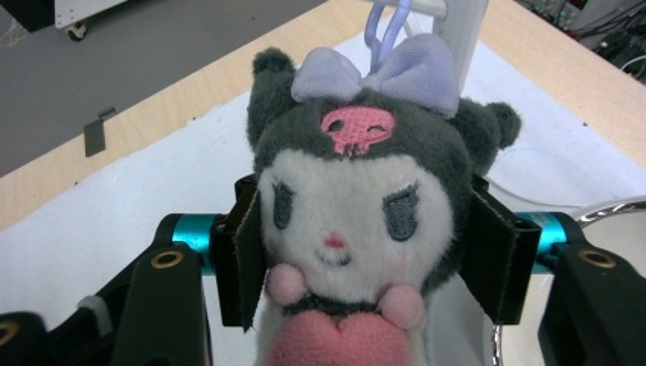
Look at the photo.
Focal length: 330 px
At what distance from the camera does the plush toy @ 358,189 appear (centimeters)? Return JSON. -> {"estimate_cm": 6.2}
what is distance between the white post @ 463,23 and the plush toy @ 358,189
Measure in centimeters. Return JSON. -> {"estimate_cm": 11.2}
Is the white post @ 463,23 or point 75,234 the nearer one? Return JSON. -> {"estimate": "white post @ 463,23"}
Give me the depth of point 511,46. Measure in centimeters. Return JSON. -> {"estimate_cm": 30.4}
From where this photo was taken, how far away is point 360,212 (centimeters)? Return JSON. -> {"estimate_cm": 6.2}
